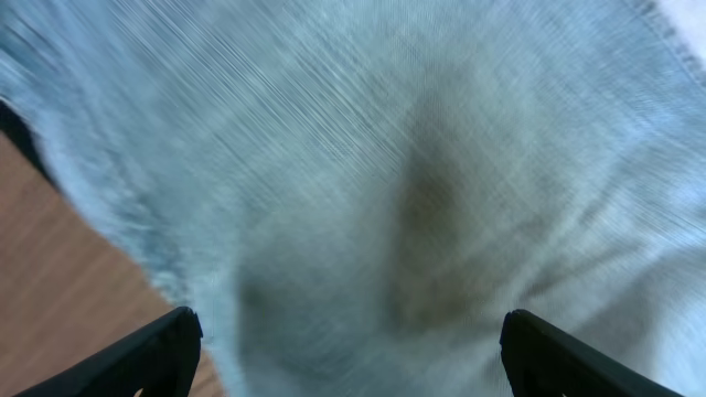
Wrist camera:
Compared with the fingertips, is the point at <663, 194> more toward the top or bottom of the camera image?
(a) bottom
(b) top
b
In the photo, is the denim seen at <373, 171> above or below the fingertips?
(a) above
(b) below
a
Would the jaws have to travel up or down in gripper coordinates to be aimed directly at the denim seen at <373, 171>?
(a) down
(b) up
b
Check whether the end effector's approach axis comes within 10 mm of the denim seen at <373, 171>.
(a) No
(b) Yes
a
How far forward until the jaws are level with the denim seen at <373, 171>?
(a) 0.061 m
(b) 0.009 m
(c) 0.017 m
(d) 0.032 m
a
